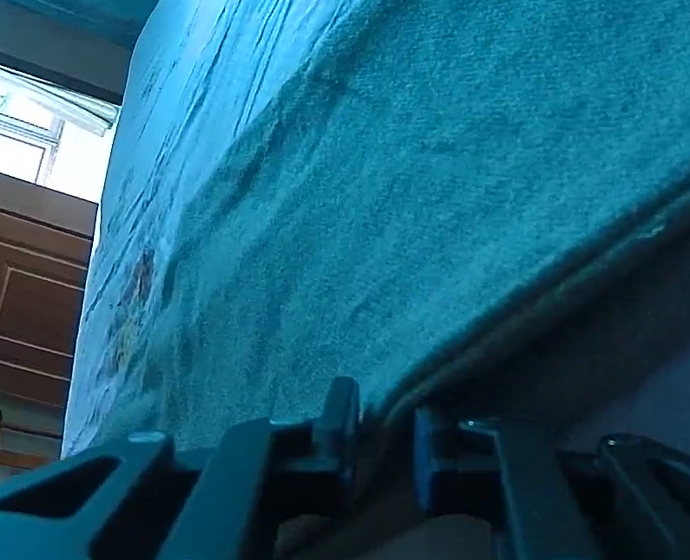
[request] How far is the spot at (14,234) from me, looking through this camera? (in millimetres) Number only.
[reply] 2384
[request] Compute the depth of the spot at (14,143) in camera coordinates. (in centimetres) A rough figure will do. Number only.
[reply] 394
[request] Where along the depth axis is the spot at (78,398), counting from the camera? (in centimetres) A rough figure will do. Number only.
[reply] 81
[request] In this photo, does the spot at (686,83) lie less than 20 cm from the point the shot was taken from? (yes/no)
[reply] yes
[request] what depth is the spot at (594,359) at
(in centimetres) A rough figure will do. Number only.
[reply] 13
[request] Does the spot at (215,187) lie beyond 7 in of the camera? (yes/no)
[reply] yes
